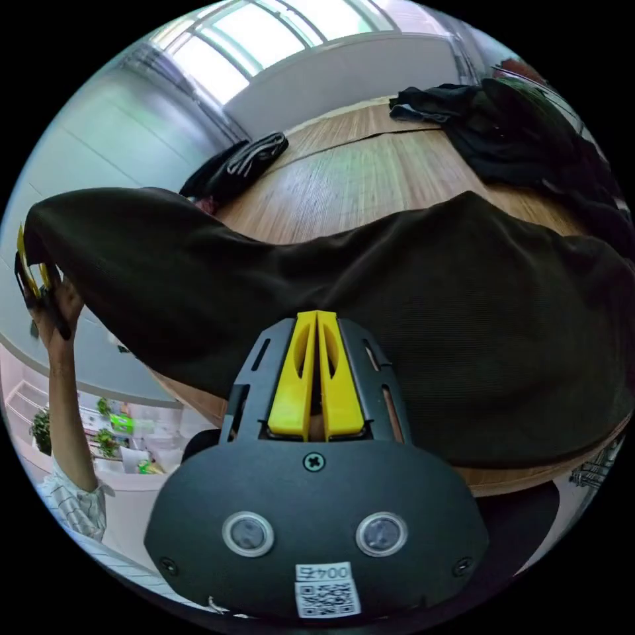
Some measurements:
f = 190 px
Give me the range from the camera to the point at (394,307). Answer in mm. 213 mm
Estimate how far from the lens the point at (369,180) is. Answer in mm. 342 mm
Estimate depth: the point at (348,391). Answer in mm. 73 mm
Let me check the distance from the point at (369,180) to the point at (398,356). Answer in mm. 393 mm
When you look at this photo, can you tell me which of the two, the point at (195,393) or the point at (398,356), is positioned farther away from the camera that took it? the point at (195,393)
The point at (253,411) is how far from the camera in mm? 64 mm
